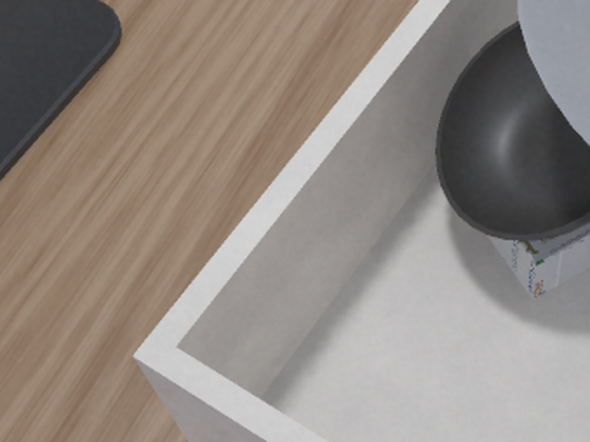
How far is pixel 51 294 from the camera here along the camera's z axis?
0.638 m

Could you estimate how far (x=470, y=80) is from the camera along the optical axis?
0.594 m

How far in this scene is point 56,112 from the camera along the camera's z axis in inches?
27.27

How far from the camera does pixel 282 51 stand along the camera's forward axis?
70.1 cm
